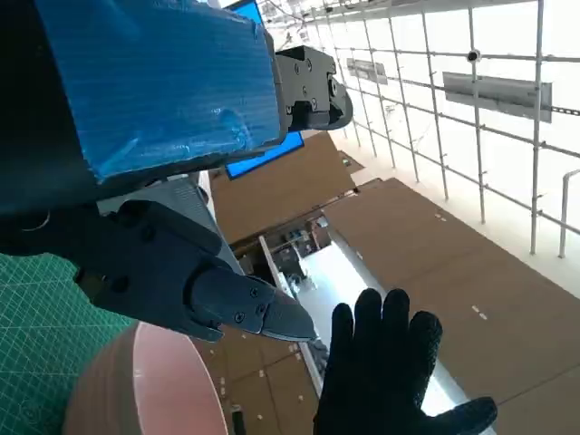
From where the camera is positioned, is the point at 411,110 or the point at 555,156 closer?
the point at 555,156

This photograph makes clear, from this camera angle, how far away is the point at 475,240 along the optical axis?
8.744 ft

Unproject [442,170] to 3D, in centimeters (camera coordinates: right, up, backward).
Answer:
(163.6, 52.0, -376.4)

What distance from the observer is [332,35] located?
4.878 meters

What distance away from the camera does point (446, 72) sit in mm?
3184

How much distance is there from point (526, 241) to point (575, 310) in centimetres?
102.8

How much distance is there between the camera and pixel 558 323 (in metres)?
1.927

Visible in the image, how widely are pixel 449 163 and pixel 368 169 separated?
128.4 centimetres

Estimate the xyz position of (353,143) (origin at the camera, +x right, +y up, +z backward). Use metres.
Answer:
(1.010, 1.179, -5.513)

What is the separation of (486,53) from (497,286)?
1.770 m

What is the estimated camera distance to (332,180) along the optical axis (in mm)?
4371

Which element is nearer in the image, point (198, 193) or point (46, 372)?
point (46, 372)

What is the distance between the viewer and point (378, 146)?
16.268 feet

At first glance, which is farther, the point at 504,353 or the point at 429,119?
the point at 429,119

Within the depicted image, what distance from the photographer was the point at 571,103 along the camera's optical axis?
224.1cm

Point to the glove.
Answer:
(390, 372)

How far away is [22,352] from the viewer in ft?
0.955

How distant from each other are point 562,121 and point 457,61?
105.7 cm
